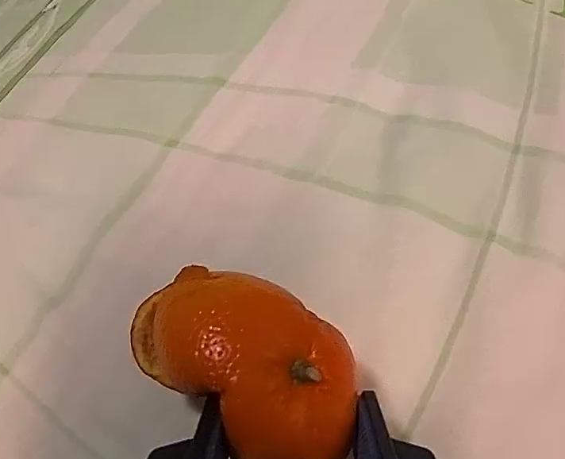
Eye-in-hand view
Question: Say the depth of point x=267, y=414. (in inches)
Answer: 3.9 in

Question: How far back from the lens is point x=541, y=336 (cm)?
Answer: 12.8 cm

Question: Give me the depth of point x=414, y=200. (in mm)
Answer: 170 mm

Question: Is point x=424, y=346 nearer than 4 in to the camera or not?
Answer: no

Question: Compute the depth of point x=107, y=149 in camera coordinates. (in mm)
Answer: 242 mm

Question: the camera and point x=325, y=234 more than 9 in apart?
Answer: no

